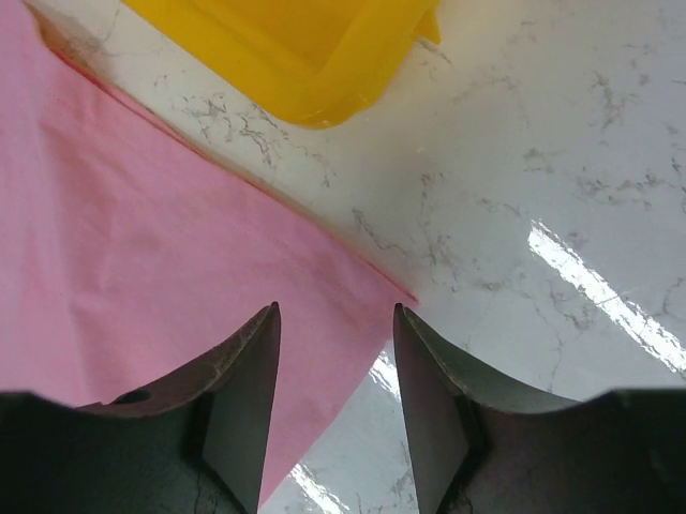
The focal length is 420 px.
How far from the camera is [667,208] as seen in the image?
5.57 inches

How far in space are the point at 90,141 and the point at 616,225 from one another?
244 millimetres

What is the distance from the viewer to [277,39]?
0.175 m

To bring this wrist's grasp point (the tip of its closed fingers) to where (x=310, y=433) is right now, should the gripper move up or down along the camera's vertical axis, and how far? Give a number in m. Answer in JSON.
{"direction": "down", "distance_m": 0.061}

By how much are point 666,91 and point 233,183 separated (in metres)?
0.168

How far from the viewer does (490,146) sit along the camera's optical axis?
6.18 inches

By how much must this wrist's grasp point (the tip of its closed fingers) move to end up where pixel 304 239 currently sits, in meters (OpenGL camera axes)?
(-0.014, 0.029, -0.036)

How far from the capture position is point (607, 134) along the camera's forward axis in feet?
0.474

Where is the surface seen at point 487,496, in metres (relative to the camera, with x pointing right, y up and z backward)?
(0.022, -0.036, -0.062)

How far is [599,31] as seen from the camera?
0.466ft

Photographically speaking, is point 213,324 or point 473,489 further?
point 213,324

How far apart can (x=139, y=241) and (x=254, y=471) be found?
0.150 metres

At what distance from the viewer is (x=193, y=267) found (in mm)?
205

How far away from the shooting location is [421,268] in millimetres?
170

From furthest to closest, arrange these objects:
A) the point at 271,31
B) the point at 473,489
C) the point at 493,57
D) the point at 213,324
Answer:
the point at 213,324
the point at 271,31
the point at 493,57
the point at 473,489

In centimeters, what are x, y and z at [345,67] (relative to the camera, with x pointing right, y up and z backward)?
(0.1, 4.9, -10.8)

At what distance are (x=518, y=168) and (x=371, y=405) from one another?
0.115 m

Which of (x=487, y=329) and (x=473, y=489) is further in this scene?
(x=487, y=329)

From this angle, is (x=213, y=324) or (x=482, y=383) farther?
(x=213, y=324)

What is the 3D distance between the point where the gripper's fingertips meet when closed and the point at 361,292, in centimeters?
3.2

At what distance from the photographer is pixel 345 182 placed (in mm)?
176

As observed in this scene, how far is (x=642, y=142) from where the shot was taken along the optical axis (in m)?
0.142

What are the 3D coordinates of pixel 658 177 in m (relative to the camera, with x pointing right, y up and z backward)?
(0.108, 0.028, -0.141)

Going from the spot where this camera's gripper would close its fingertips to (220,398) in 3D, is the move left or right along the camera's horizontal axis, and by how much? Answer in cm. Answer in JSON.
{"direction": "left", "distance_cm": 2.0}

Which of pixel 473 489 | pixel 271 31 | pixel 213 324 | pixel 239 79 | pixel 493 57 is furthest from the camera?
pixel 213 324

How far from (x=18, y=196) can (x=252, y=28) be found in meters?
0.171

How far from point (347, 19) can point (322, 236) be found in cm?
8.8
